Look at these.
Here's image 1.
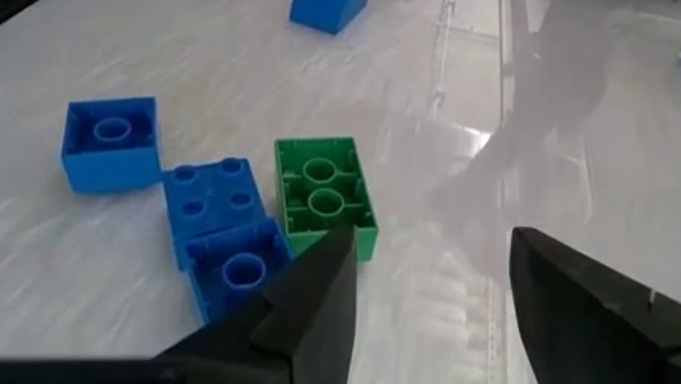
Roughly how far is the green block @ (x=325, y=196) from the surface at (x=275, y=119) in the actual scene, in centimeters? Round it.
Roughly 8cm

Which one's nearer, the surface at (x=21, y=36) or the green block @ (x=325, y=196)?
The green block @ (x=325, y=196)

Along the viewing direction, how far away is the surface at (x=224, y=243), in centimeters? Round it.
Roughly 17cm

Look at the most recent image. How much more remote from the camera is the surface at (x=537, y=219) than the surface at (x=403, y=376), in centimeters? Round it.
Roughly 5cm

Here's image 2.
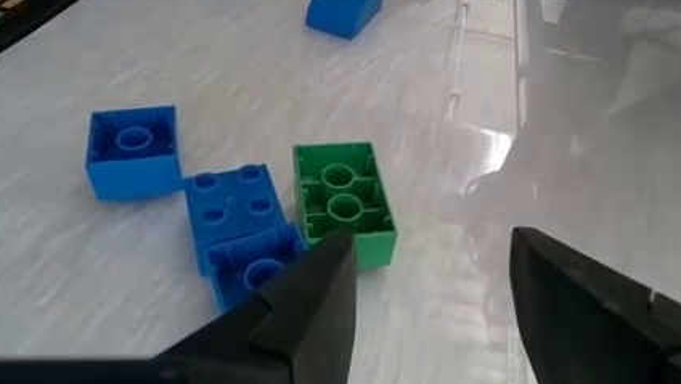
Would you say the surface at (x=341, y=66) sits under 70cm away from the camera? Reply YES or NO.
YES

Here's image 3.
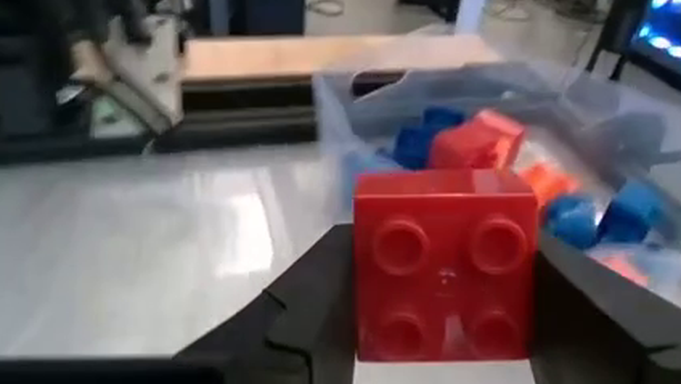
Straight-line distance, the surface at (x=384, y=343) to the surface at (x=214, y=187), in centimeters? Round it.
Roughly 25cm

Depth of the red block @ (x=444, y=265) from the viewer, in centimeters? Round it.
Roughly 9cm

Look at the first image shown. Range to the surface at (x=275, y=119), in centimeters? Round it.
Roughly 25cm

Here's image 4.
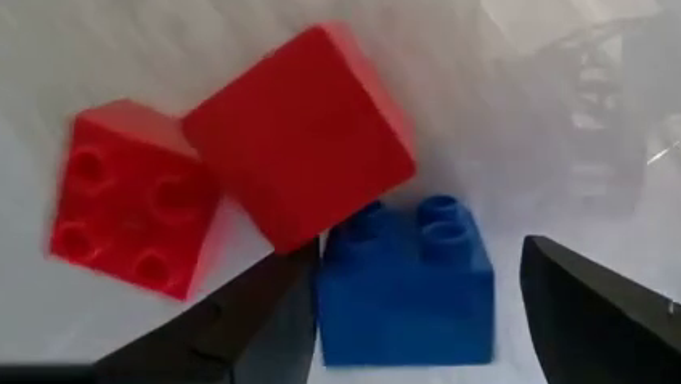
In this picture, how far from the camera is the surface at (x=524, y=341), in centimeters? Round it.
Roughly 13cm

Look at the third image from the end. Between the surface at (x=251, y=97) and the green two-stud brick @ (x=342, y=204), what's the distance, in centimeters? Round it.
Roughly 10cm

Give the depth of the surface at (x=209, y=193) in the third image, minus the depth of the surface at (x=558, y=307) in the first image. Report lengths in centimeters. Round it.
24cm

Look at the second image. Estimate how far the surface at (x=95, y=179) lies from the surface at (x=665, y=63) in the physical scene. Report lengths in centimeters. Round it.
Roughly 34cm

